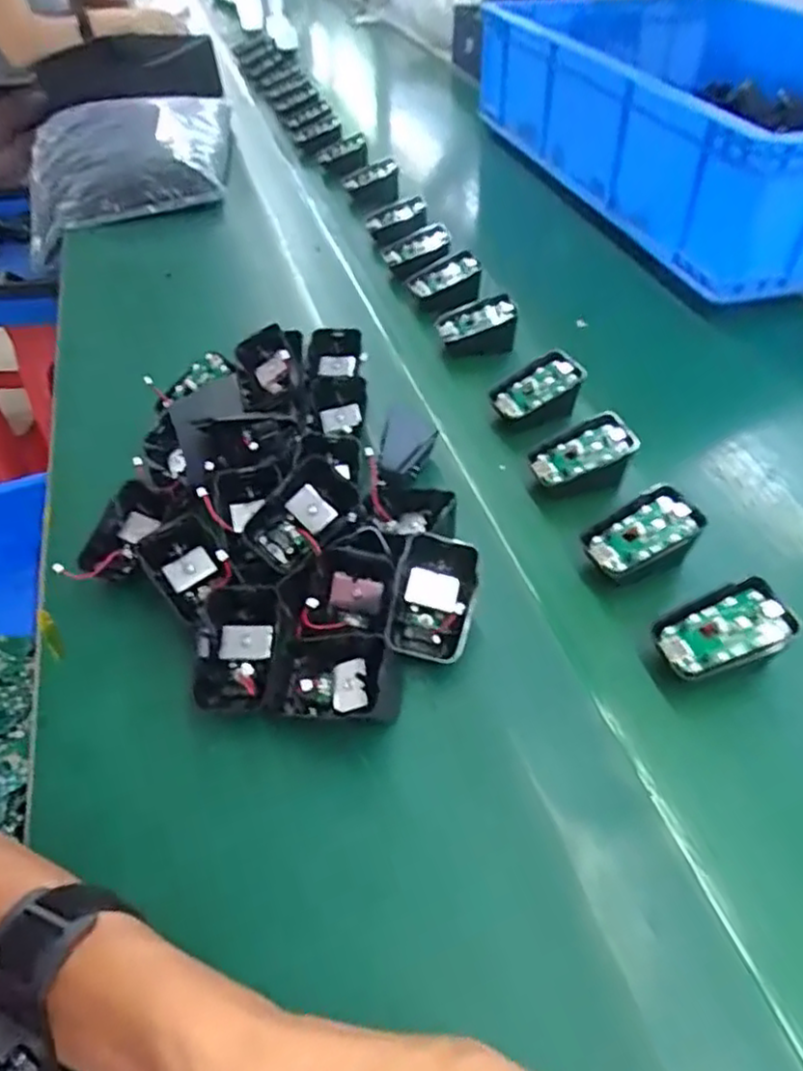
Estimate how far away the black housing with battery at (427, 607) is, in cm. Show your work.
Edge pixels: (444, 537), (420, 661)
Real size ≈ 7.2 cm
Size in pixels = √((444 − 420)² + (661 − 537)²) = 126 px
Focal length ≈ 690 px
Distance = focal length × real size / size in pixels = 690 × 7.2 / 126 = 39.4 cm
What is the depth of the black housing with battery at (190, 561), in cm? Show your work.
Edge pixels: (139, 542), (199, 612)
Real size ≈ 5.6 cm
Size in pixels = √((199 − 139)² + (612 − 542)²) = 92 px
Distance = focal length × real size / size in pixels = 690 × 5.6 / 92 = 42.0 cm
